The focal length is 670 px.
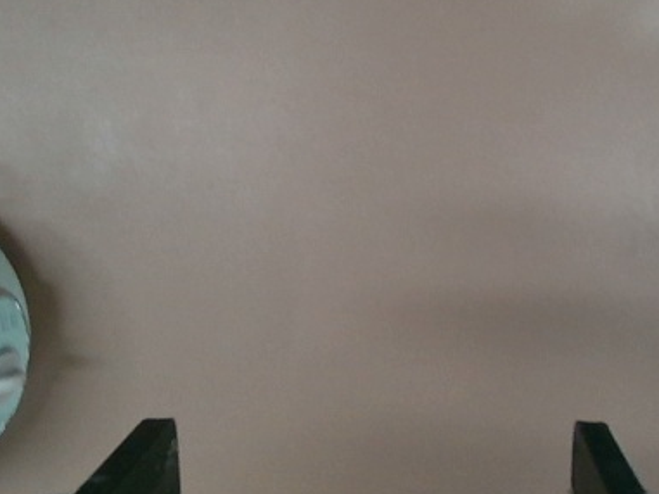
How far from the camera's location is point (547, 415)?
1.994 feet

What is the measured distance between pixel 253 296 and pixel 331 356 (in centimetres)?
8.7

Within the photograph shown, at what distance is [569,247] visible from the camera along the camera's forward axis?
59.2 centimetres

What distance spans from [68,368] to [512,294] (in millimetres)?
390

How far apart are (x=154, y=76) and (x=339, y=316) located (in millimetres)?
260

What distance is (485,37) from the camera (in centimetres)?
57.3

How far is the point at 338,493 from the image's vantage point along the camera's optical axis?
0.617 metres

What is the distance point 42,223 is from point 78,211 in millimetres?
31

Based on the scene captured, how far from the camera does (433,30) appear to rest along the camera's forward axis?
57.4cm

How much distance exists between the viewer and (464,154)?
0.585m

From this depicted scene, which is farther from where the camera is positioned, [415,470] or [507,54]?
[415,470]

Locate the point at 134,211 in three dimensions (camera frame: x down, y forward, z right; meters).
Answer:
(-0.031, 0.594, -0.163)

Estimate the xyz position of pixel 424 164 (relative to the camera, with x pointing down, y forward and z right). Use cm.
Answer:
(-7.3, 58.6, 8.5)

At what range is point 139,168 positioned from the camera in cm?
59.0

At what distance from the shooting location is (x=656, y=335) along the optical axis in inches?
23.59

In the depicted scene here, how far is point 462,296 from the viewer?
23.53 inches

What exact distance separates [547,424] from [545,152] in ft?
0.821

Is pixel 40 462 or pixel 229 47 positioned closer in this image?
pixel 229 47

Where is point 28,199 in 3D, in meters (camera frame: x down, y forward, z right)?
(-0.041, 0.594, -0.249)

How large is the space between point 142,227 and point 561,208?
36.8 cm
